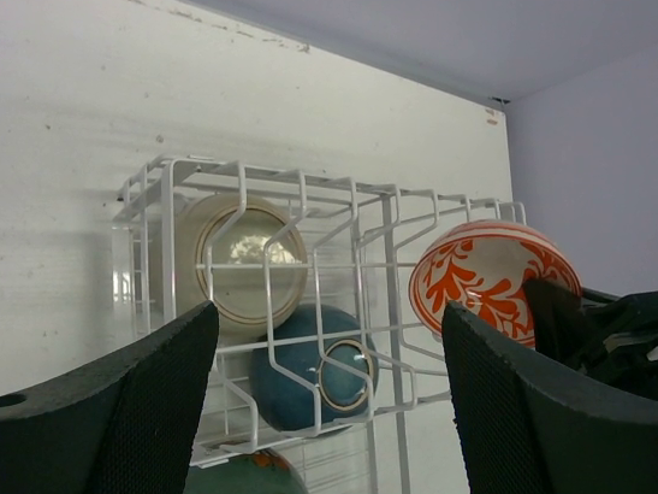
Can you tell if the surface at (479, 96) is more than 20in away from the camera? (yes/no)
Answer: yes
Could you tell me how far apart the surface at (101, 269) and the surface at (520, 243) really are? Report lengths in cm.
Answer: 36cm
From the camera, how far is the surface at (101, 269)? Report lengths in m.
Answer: 0.44m
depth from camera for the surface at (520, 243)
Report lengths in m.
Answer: 0.31m
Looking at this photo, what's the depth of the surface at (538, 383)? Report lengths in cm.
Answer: 9cm
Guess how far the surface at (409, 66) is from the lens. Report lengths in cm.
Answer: 72cm
